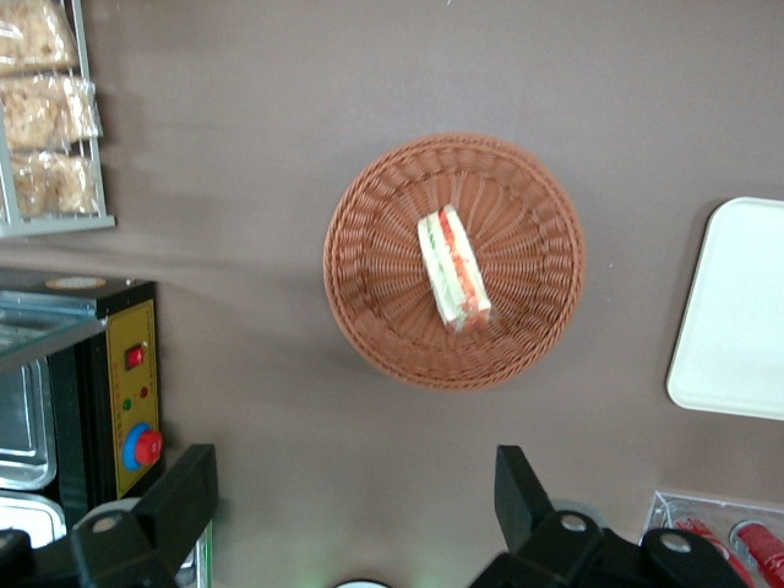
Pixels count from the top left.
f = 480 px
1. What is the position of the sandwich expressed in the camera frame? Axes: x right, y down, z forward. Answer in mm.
(63, -37, 494)
